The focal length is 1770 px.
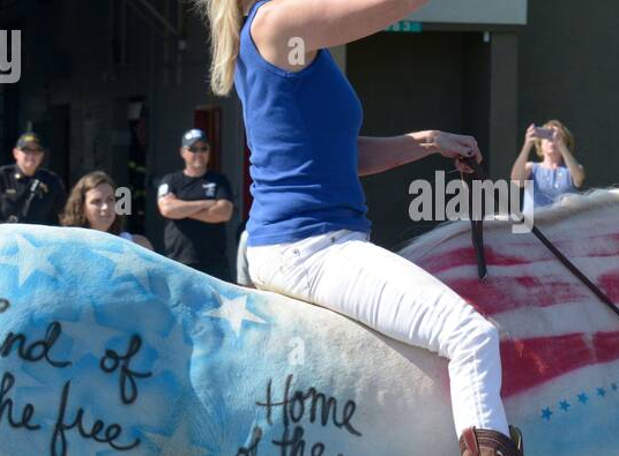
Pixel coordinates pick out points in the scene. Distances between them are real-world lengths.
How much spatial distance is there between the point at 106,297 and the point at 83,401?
28 centimetres

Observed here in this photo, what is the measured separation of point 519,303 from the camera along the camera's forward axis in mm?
4824

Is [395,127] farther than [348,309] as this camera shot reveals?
Yes

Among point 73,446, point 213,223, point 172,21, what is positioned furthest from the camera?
point 172,21

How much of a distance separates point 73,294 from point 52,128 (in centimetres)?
2922

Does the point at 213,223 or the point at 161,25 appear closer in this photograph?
the point at 213,223

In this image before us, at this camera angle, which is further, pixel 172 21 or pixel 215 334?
pixel 172 21

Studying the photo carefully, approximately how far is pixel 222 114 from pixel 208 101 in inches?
34.5

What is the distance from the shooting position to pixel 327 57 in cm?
471

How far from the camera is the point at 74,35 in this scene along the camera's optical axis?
30.7 metres

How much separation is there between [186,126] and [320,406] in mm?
18724

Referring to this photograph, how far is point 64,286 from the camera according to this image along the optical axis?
4.54 m

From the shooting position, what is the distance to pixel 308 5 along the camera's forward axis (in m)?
4.52

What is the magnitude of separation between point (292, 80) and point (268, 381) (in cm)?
79

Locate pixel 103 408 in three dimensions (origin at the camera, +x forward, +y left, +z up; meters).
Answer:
(4.44, 0.51, -0.45)

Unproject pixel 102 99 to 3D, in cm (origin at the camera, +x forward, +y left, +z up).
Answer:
(2915, 335, 208)

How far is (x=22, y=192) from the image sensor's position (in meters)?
12.0

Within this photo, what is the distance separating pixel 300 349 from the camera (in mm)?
4591

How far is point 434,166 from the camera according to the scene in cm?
2313

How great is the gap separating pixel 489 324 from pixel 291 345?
514 millimetres

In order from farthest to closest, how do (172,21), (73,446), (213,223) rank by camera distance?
(172,21)
(213,223)
(73,446)

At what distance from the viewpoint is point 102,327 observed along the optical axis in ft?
14.8

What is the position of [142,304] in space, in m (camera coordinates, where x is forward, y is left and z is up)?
(4.55, 0.42, -0.19)
